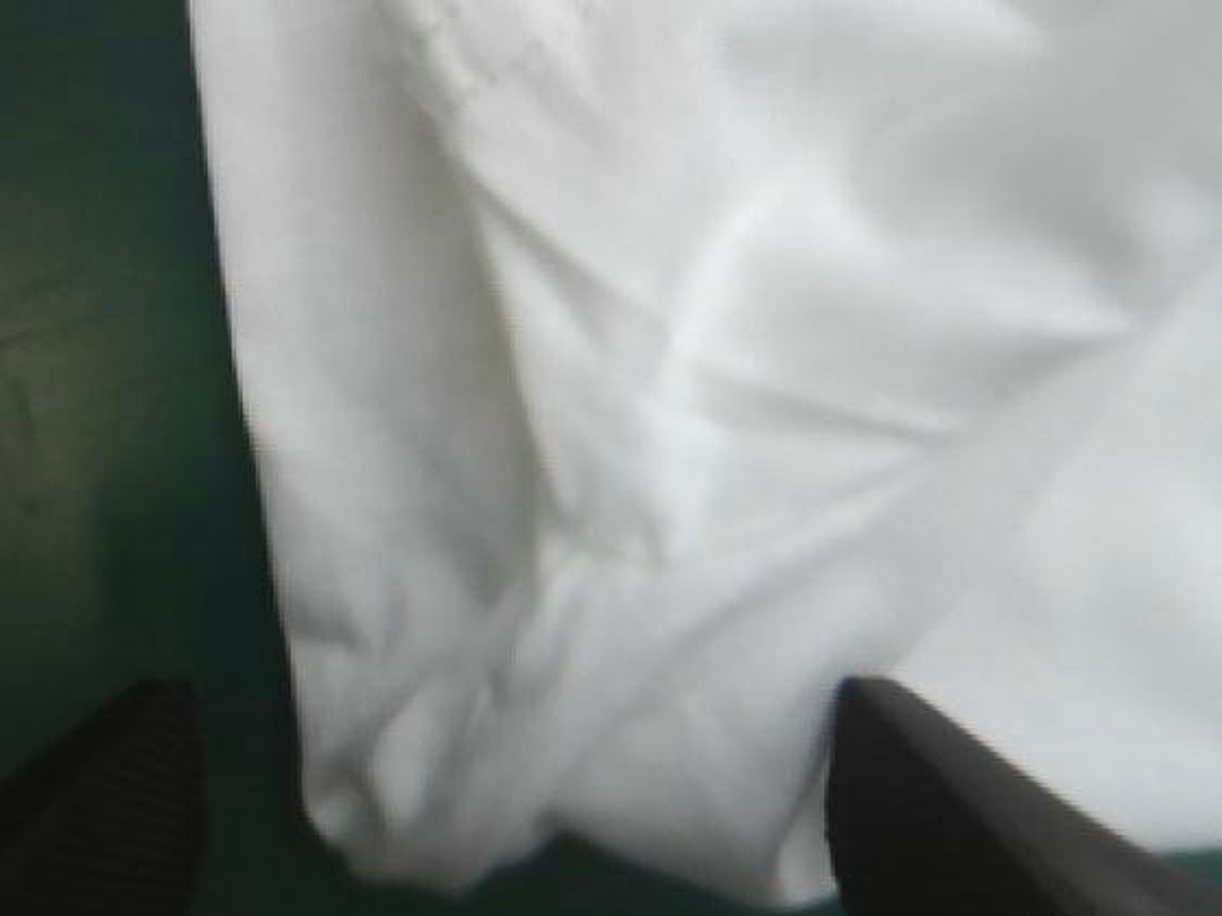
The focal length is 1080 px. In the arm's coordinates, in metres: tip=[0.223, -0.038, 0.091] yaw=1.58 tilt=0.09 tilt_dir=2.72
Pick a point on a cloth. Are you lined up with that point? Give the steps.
Cloth: at (713, 359)
Going straight down, the gripper lands at: (521, 690)
Offset right in the image ≈ 0.022 m
Offset up in the image ≈ 0.042 m
Image right, in the arm's axes = (cos(yaw), sin(yaw)) = (cos(1.58), sin(1.58)) = (-0.009, 1.000)
Image up, in the arm's axes = (-sin(yaw), cos(yaw)) = (-1.000, -0.009)
Move = offset right × image right + offset up × image up = 0.022 × (-0.009, 1.000) + 0.042 × (-1.000, -0.009) = (-0.042, 0.022) m
New position = tip + move = (0.223, -0.038) + (-0.042, 0.022) = (0.181, -0.016) m
Distance to move = √((-0.042)² + 0.022²) = 0.047 m
Lined up (within 0.02 m)? 0.047 ≥ 0.02, so no
